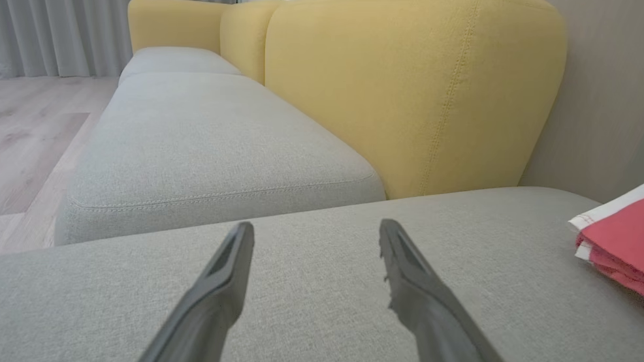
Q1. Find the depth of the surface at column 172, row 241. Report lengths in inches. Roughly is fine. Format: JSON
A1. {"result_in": 13}

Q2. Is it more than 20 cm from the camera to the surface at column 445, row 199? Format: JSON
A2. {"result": true}

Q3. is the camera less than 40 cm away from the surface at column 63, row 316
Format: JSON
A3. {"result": true}

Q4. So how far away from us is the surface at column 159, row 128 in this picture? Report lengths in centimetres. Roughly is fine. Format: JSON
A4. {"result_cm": 64}

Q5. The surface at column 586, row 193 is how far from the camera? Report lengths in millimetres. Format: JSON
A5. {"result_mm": 634}

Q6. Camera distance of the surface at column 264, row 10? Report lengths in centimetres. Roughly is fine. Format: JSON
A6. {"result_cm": 148}

